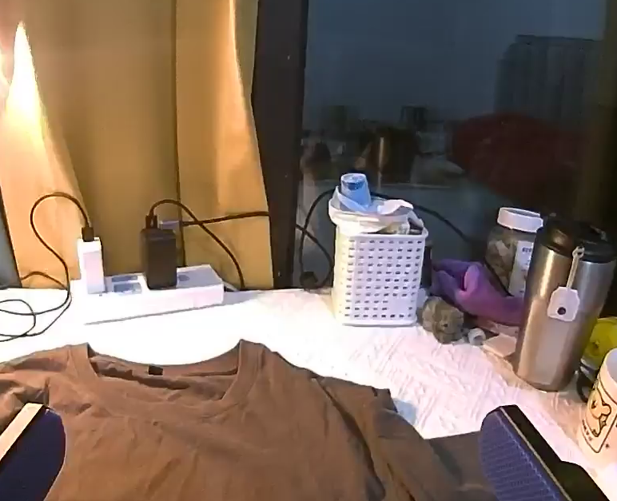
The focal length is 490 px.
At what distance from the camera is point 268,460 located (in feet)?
1.185

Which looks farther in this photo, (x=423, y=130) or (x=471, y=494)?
(x=423, y=130)

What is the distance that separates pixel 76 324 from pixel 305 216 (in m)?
0.319

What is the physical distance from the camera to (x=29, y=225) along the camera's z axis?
0.563 meters

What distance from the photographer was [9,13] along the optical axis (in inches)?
16.22

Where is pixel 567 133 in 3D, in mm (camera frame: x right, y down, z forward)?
(527, -240, 879)

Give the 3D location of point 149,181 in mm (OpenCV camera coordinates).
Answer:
(-196, -87, 587)

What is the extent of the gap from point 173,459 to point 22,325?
0.960ft

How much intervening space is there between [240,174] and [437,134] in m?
0.342

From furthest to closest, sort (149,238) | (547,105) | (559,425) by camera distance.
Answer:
1. (547,105)
2. (149,238)
3. (559,425)

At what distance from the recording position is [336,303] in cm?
59.8

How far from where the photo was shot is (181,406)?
0.416 m

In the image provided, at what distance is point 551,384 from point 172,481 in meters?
0.372

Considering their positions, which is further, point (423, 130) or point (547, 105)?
point (547, 105)

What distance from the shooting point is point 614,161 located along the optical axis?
0.971 m

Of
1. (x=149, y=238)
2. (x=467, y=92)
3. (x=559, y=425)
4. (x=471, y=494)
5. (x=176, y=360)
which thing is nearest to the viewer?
(x=471, y=494)

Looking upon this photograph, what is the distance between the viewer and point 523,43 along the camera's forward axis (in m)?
0.756

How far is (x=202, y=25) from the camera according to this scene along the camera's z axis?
491 millimetres

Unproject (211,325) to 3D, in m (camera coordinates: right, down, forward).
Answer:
(-0.113, 0.088, 0.564)

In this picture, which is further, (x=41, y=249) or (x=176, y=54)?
(x=41, y=249)

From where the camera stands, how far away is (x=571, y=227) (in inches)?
16.63

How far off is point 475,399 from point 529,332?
0.085 m

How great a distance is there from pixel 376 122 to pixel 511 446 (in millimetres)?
631
